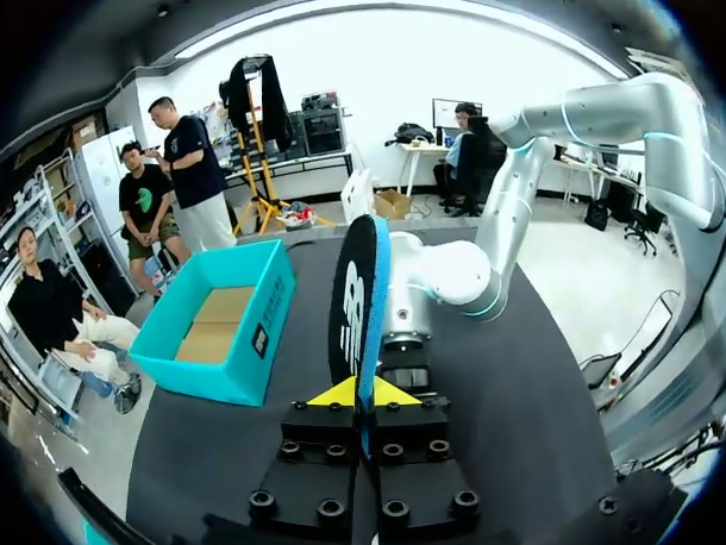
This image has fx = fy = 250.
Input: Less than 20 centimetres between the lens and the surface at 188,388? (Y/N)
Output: N.
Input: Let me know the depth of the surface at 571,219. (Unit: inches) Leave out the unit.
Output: 96.6
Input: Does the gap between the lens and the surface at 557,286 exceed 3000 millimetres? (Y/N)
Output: N.
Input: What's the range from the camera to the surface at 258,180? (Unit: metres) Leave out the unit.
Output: 2.784
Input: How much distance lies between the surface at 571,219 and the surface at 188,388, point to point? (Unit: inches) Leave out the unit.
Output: 153.2
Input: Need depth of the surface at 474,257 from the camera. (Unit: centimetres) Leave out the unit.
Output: 35.6
